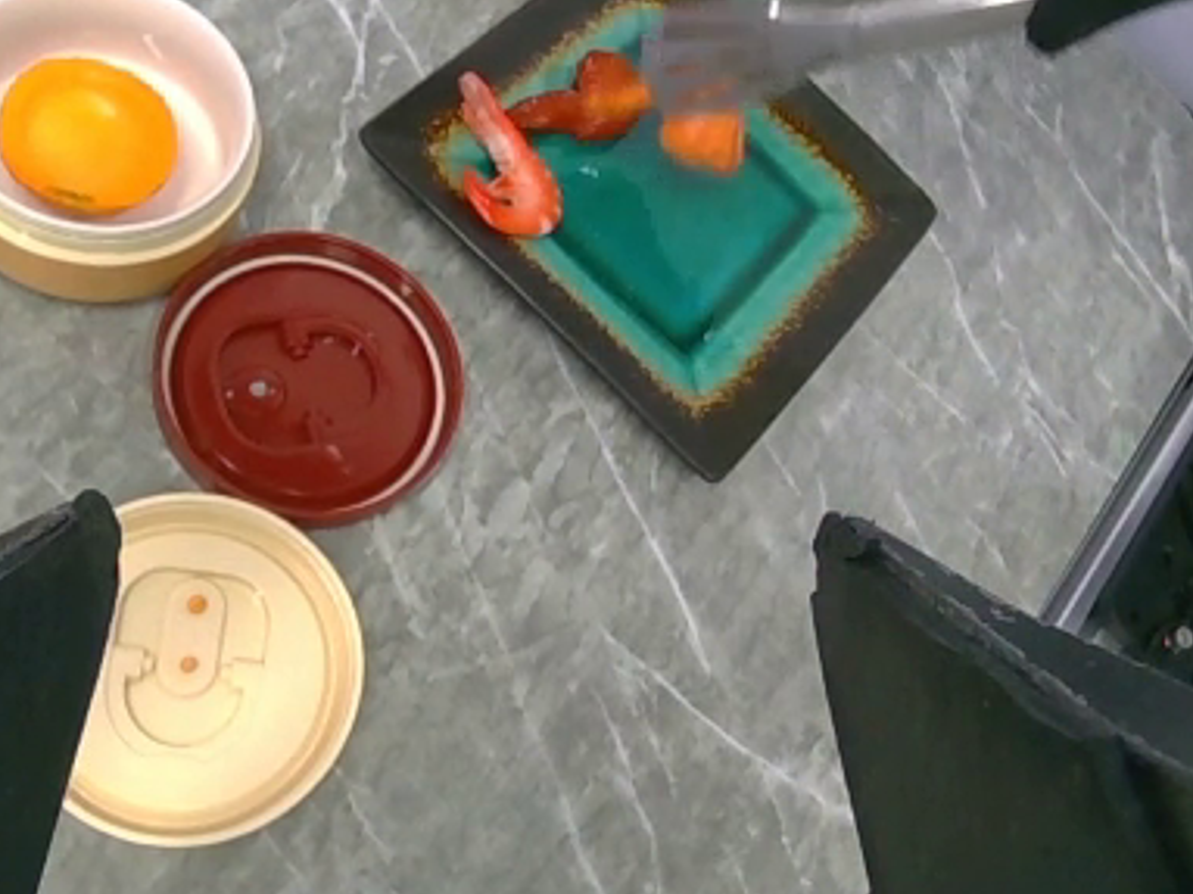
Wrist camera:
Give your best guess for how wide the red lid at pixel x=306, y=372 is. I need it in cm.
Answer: roughly 11.8 cm
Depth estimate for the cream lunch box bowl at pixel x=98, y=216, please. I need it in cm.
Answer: roughly 44.1 cm
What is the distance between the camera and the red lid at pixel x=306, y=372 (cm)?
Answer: roughly 47.4 cm
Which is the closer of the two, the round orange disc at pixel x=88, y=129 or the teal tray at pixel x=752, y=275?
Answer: the round orange disc
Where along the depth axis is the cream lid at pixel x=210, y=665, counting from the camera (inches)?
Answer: roughly 16.5 in
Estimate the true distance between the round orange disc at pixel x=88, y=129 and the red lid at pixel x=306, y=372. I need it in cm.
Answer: roughly 11.9 cm
